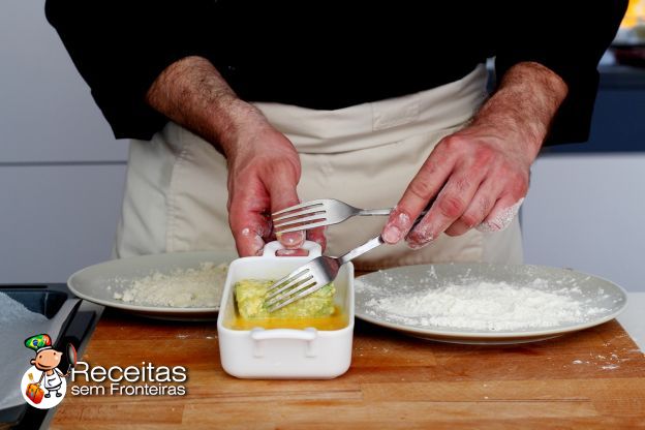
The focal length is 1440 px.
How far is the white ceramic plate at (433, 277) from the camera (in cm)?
146.8
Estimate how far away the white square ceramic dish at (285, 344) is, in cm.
124.6
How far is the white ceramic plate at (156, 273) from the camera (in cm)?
150.9
